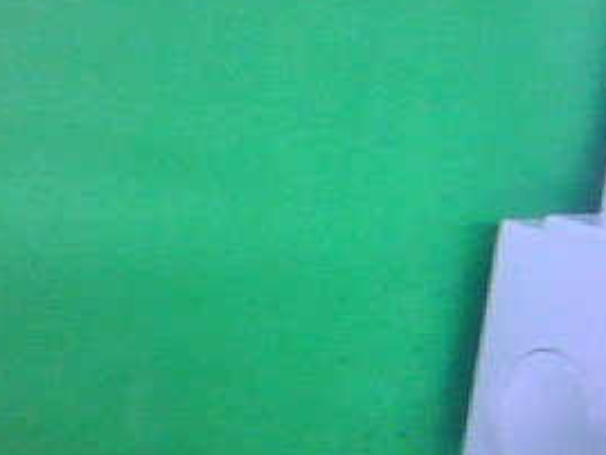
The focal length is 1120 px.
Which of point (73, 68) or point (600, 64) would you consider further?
point (600, 64)

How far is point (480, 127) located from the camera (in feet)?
1.025

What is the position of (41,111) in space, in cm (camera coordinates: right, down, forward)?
(-5.8, -2.6, 25.0)

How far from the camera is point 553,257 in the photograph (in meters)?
0.285

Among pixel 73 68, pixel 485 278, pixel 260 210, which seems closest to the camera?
pixel 73 68

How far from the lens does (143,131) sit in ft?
0.868

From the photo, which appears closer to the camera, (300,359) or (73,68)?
(73,68)

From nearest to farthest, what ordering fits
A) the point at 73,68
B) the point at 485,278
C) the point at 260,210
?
the point at 73,68 < the point at 260,210 < the point at 485,278

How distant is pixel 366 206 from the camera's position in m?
0.300

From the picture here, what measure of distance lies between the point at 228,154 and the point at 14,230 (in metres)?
0.056

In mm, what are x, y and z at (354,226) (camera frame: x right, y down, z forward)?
(14, 0, 299)

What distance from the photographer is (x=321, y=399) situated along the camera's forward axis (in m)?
0.305

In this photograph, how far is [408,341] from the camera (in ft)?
1.036

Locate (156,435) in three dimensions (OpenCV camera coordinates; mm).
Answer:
(-37, 52, 282)

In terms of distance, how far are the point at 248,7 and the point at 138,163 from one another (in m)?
0.046

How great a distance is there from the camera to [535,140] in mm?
322

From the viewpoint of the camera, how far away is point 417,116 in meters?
0.302

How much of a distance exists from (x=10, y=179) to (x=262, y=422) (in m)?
0.095

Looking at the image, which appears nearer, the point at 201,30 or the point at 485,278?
the point at 201,30

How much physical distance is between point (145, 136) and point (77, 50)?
2.6cm

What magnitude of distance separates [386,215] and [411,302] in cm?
2.7

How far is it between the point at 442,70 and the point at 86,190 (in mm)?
103

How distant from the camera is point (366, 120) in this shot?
295 millimetres
